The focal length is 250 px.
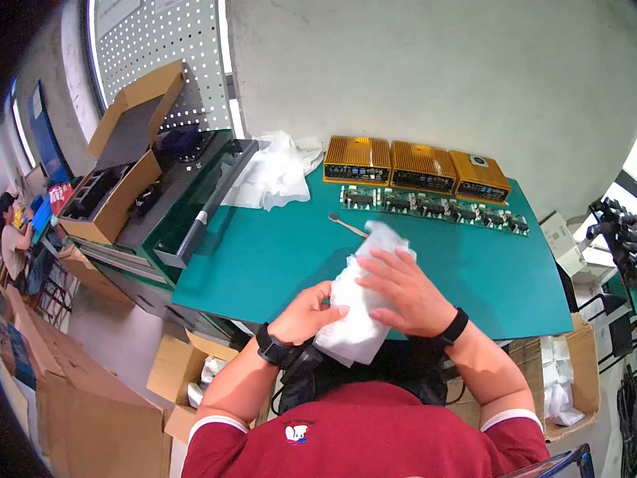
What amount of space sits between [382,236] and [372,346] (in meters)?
0.164

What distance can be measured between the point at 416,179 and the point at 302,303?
0.485 metres

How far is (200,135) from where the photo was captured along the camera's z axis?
2.294 feet

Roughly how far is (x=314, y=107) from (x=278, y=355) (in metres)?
0.691

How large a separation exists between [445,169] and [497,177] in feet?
0.613

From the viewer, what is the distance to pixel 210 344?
2.797 feet

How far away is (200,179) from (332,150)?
14.73 inches

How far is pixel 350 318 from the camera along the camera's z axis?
1.113 ft

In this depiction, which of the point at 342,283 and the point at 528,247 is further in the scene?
the point at 528,247

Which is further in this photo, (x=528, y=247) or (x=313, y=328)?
(x=528, y=247)

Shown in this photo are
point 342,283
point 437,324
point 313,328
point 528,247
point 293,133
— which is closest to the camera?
point 437,324

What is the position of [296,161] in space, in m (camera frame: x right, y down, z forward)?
(-0.072, -0.240, 0.733)

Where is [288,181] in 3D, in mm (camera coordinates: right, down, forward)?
(-85, -161, 671)

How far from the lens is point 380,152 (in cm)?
65.7

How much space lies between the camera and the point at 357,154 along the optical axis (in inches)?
25.80

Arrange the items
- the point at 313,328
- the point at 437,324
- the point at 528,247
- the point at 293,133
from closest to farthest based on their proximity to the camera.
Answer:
the point at 437,324
the point at 313,328
the point at 528,247
the point at 293,133

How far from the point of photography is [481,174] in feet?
1.952

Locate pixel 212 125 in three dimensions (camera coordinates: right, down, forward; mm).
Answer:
(-355, -369, 688)

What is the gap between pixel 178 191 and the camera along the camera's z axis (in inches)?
20.55

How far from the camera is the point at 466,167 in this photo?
611 millimetres

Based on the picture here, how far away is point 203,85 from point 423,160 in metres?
0.697

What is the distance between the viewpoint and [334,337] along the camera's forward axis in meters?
0.335

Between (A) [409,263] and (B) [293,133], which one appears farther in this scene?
(B) [293,133]
